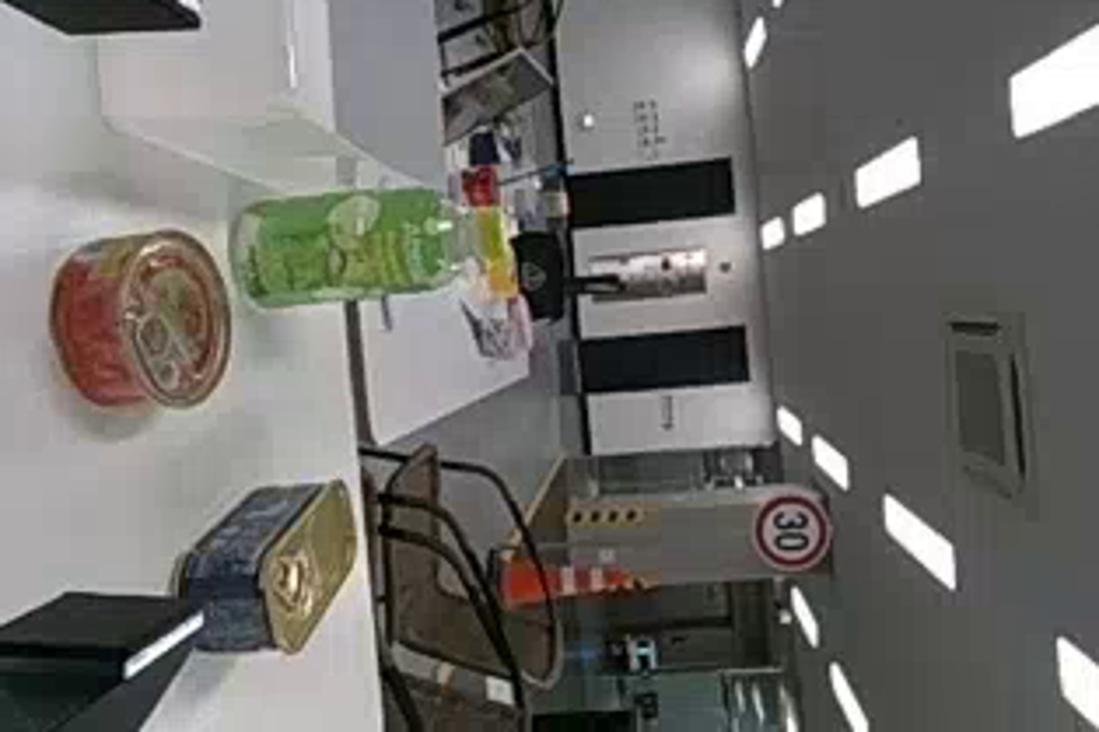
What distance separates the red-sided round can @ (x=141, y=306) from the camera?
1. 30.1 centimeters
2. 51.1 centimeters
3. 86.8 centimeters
1
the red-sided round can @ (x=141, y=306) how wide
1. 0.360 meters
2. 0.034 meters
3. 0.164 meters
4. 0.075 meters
4
